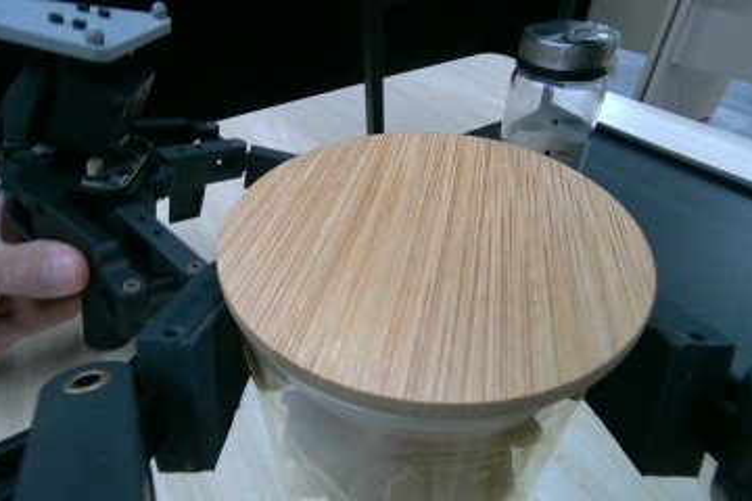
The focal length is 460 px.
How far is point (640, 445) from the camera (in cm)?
7.3
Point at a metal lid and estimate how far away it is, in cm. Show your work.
Position in the image: (562, 46)
Endpoints: (521, 46), (617, 46)
Apparent size = 617 - 521 = 96 px
Real size: about 5.3 cm
Depth = focal length * real size / apparent size = 460 * 5.3 / 96 = 25.4 cm
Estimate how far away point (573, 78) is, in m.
0.263
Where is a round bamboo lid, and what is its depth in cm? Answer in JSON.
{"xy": [437, 266], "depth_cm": 6.3}
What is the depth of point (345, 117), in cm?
46.3
